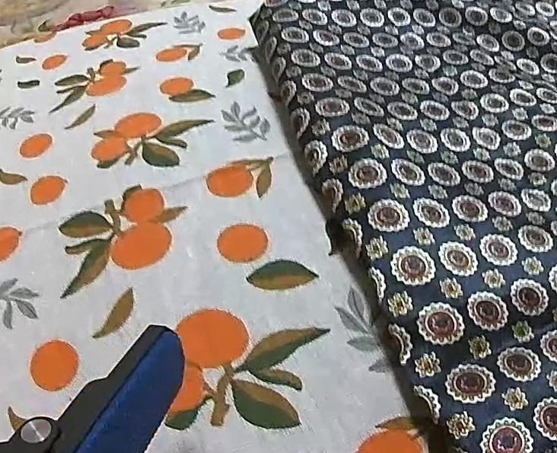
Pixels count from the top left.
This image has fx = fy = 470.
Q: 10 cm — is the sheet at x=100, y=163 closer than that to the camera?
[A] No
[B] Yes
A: [A] No
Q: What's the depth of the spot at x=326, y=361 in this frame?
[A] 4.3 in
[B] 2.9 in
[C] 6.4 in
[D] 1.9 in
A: [C] 6.4 in
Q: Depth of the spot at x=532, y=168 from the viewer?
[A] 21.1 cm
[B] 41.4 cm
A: [A] 21.1 cm
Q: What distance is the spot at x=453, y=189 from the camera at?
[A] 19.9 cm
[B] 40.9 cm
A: [A] 19.9 cm
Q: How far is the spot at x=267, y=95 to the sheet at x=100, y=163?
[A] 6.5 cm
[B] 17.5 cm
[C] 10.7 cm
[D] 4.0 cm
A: [C] 10.7 cm
